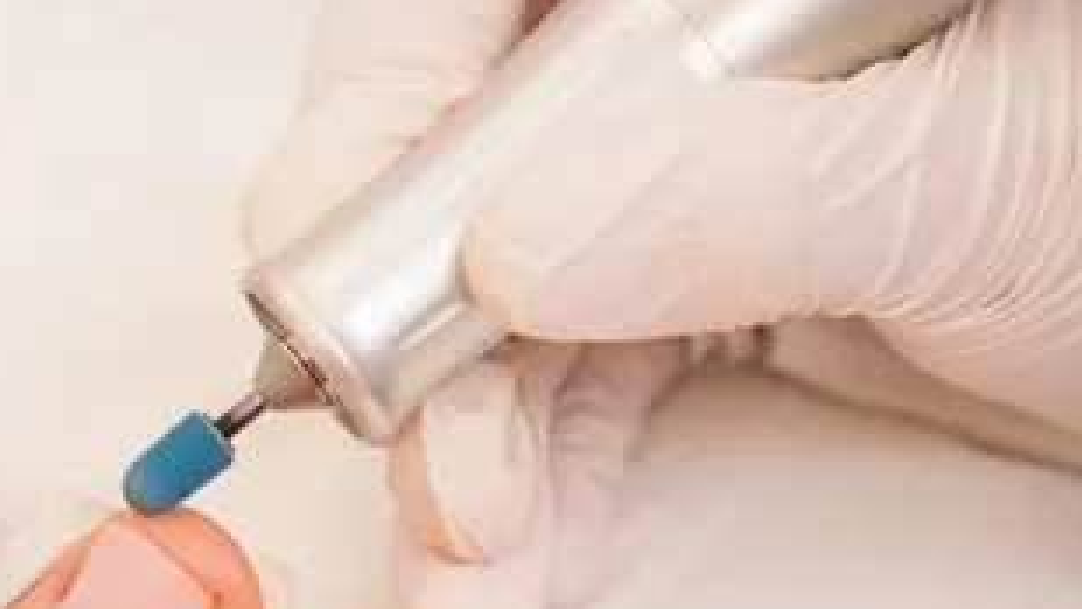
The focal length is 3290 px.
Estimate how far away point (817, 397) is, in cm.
32.2
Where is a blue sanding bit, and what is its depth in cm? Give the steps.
Position in the image: (187, 456)
Opposite edges: (124, 502), (264, 397)
Apparent span = √((264 − 124)² + (502 − 397)²) = 175 px
Real span ≈ 1.5 cm
Depth = focal length × real span / apparent span = 3290 × 1.5 / 175 = 28.2 cm
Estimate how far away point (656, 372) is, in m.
0.320
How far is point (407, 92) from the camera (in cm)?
29.6
